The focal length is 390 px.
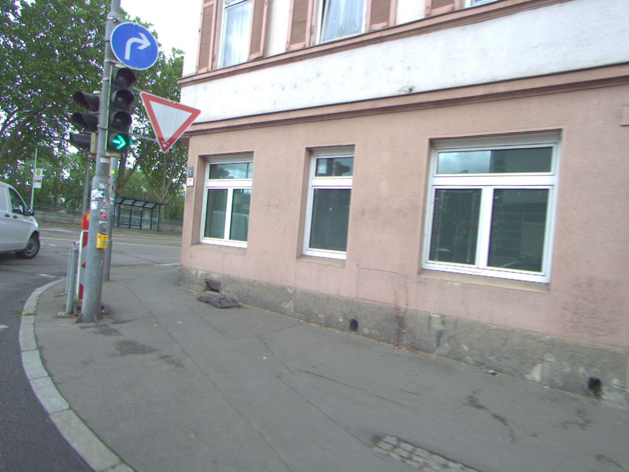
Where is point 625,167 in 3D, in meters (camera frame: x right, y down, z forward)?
(3.40, -0.72, 4.20)

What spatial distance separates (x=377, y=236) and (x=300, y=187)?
1.72m

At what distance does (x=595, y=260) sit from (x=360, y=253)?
2.98 meters

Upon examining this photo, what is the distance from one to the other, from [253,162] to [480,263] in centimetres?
459

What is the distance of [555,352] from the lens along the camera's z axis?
4447 mm

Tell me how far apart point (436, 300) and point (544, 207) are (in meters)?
1.75

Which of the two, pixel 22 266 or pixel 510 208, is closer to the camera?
pixel 510 208

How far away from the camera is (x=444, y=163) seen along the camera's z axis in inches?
219

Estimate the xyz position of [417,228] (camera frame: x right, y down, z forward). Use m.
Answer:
(1.48, -0.11, 5.53)

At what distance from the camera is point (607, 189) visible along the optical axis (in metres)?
4.30

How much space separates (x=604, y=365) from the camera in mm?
4178

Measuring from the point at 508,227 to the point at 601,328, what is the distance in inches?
59.4

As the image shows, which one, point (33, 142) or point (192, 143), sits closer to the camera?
point (192, 143)

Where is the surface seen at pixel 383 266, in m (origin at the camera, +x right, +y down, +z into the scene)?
(1.03, 0.45, 5.79)

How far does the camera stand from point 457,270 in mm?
5400

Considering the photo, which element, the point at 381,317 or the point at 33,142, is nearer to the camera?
the point at 381,317

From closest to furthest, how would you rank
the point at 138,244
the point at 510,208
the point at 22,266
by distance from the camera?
the point at 510,208 → the point at 22,266 → the point at 138,244

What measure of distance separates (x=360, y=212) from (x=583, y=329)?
3217 millimetres

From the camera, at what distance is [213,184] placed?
838 centimetres

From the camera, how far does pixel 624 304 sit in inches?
163

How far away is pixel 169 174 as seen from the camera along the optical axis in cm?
4807

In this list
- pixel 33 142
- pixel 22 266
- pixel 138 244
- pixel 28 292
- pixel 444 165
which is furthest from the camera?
pixel 33 142

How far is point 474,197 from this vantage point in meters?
5.26
